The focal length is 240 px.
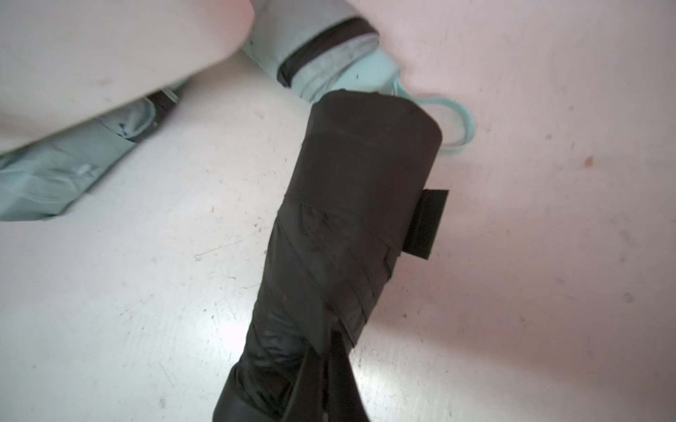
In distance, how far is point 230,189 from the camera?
18.6 cm

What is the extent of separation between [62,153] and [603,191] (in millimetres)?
365

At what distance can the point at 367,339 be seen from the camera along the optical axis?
15.9 centimetres

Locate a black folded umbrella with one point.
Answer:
(351,218)

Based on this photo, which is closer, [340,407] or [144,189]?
[340,407]

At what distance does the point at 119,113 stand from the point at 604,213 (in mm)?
328

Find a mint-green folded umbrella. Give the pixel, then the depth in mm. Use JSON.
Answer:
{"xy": [321, 69], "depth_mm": 151}

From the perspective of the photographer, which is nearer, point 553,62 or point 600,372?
point 600,372

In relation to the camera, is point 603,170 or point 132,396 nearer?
point 603,170

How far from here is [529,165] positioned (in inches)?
6.19

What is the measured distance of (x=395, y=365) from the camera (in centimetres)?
15.4

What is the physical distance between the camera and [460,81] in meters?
0.171

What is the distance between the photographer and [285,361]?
0.085 meters

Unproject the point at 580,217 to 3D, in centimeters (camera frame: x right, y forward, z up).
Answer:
(16.1, 14.9, -0.4)

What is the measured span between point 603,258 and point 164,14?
260 millimetres

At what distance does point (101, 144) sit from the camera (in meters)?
0.177

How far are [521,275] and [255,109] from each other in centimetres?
21.8

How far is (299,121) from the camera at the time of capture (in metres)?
0.184

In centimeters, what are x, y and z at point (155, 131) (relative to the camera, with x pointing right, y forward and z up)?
(-14.6, 20.2, 6.3)
